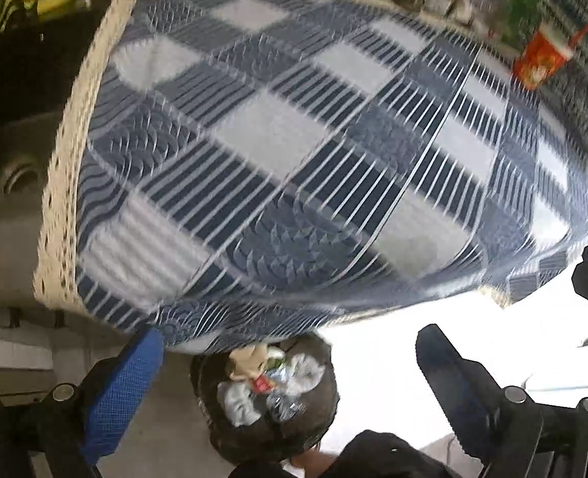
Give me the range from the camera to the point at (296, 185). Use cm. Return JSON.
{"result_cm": 22.9}
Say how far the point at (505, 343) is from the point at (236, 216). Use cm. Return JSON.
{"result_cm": 143.5}
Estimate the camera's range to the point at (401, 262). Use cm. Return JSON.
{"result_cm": 22.7}
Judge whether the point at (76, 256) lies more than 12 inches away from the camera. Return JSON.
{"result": false}
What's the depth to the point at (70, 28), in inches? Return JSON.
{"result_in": 11.4}
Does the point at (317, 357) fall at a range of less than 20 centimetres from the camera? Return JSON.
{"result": false}
